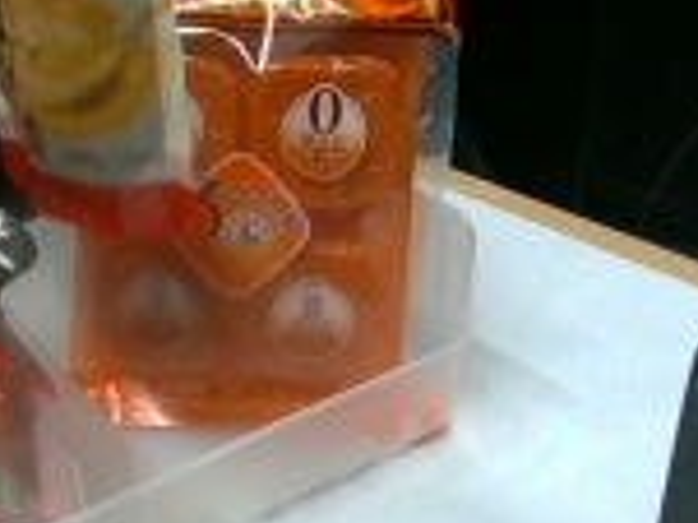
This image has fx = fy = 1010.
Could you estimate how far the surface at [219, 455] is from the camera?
0.355 meters
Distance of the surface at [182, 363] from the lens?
0.443 meters
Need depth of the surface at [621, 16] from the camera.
1.584 meters
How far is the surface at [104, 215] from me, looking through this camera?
0.328 meters
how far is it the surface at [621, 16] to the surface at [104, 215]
1.381 meters
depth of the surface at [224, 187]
0.428 meters
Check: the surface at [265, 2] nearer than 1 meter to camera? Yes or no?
yes
